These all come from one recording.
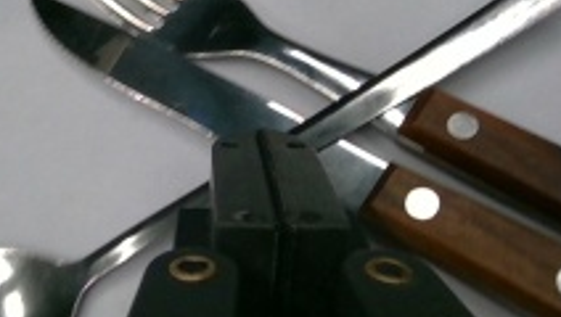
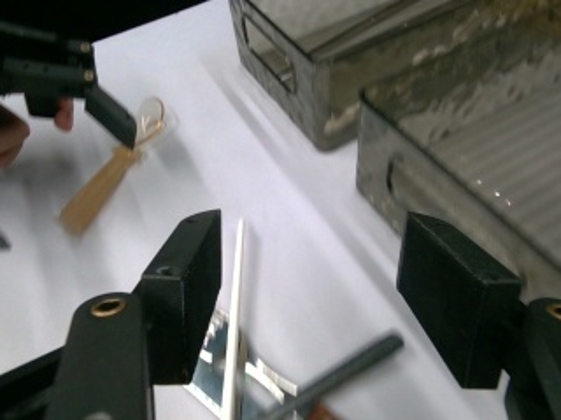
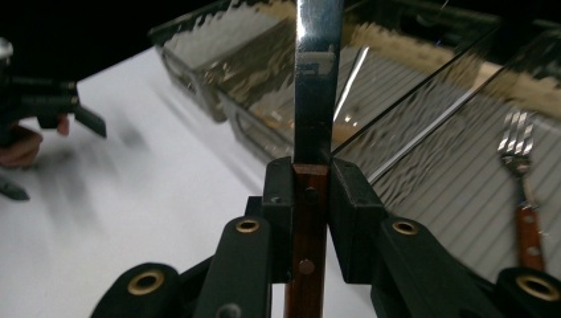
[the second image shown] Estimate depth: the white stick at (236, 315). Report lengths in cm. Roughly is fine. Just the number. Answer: 21
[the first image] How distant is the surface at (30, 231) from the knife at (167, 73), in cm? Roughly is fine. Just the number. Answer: 5
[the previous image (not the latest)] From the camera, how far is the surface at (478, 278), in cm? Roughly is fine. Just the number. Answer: 7
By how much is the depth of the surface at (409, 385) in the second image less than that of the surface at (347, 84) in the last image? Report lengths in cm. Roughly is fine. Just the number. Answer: 19
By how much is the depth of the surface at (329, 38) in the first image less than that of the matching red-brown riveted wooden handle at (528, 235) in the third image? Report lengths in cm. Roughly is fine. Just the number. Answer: 7
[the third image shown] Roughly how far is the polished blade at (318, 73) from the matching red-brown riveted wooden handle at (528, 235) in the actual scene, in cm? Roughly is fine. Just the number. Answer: 24
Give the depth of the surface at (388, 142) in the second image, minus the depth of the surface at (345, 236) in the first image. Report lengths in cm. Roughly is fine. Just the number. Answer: 12
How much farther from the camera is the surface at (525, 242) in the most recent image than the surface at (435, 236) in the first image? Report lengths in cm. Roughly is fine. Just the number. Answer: 10
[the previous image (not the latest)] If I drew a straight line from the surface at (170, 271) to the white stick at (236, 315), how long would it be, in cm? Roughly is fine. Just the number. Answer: 15
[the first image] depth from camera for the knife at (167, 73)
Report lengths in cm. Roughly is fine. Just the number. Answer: 13
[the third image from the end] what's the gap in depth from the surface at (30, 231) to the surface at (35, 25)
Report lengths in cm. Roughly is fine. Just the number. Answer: 3
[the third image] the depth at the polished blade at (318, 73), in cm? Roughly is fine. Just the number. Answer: 8
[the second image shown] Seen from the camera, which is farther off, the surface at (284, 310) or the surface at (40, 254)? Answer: surface at (40, 254)
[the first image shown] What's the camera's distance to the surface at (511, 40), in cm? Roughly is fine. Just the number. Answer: 14
